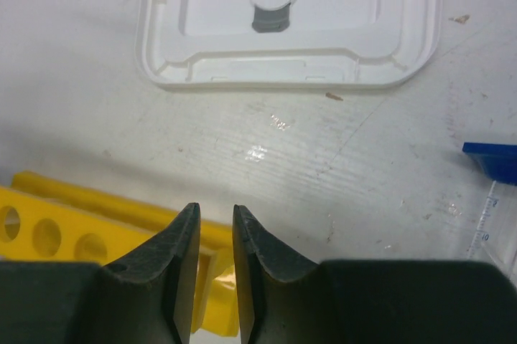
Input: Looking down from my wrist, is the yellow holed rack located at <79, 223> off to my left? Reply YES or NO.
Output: YES
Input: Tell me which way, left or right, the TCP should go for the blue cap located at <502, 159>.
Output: Hmm, right.
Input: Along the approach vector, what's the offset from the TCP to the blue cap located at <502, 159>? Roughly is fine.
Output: 2 centimetres along the approach axis.
